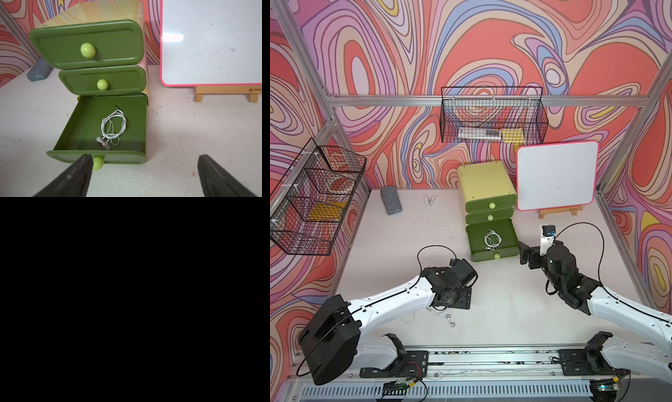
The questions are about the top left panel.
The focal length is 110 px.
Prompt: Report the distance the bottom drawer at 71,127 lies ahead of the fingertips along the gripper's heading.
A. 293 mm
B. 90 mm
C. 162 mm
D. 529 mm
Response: C

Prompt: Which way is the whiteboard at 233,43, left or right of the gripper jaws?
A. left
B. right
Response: B

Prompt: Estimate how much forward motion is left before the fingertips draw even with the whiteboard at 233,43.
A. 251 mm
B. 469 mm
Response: A

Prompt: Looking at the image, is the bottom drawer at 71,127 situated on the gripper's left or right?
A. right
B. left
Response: B

